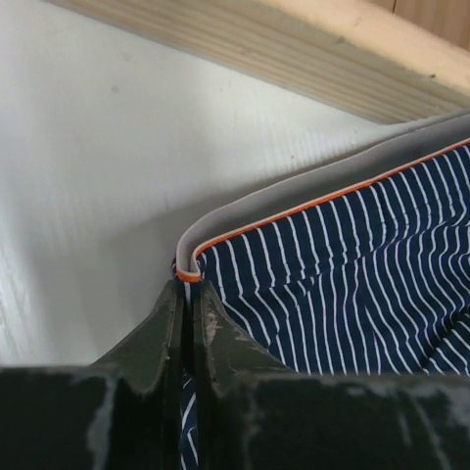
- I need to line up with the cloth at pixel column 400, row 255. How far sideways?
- Right by 104 mm.
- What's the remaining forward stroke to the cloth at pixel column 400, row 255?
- 44 mm.
